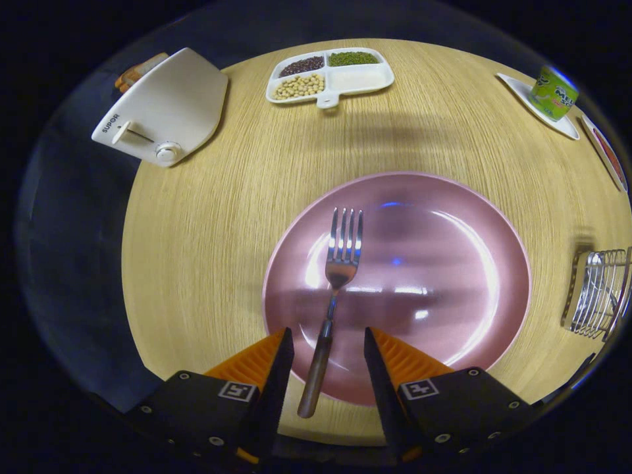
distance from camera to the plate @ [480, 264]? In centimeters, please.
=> 13.4 cm.
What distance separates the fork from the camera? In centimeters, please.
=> 16.6 cm.
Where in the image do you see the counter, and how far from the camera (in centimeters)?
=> [198, 230], 22.6 cm
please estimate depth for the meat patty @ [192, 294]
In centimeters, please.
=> No meat patty in this image.
